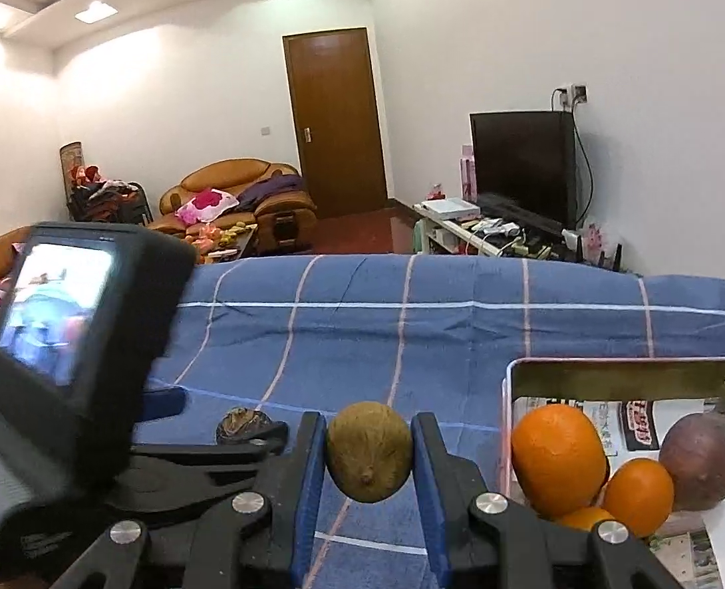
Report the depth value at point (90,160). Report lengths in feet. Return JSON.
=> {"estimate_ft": 11.8}
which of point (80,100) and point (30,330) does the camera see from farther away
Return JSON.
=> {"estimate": "point (80,100)"}
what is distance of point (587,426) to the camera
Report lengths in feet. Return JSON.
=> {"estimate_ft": 0.5}
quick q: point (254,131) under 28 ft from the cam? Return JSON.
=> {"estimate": true}
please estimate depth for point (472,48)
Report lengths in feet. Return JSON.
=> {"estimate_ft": 6.6}
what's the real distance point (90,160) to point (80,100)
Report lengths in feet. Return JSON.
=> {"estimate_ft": 2.4}
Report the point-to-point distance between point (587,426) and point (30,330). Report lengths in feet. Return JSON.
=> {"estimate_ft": 0.7}
